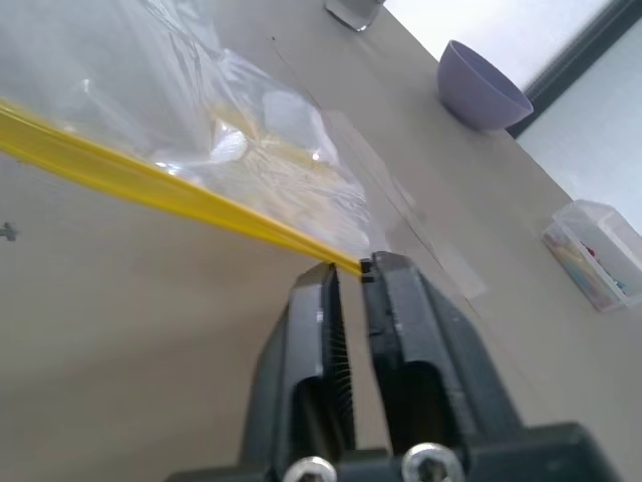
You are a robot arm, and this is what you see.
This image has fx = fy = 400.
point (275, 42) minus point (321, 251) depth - 24.0 cm
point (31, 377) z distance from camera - 9.7 cm
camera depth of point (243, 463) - 5.7 cm
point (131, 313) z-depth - 12.1 cm
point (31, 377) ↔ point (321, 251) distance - 7.9 cm
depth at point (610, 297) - 35.4 cm
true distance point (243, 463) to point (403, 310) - 3.6 cm
